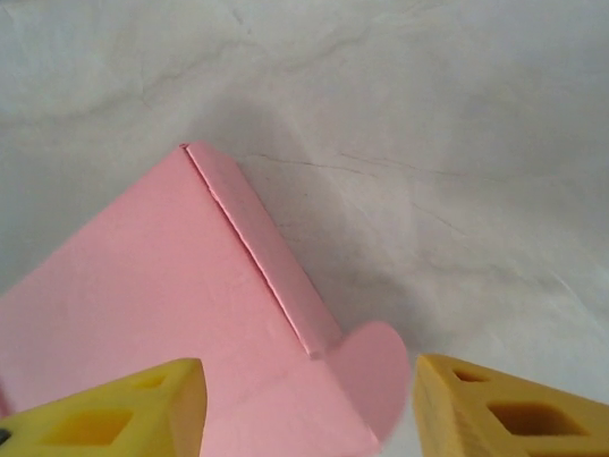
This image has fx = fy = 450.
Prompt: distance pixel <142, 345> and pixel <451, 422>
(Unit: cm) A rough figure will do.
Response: 15

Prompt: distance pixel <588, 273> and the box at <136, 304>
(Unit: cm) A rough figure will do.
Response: 18

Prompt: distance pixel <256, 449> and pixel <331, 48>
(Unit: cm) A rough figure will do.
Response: 18

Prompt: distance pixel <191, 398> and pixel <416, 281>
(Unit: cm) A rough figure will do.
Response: 13

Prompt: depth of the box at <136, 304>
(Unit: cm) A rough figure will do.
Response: 19

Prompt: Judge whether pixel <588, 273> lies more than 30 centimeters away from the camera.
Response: no

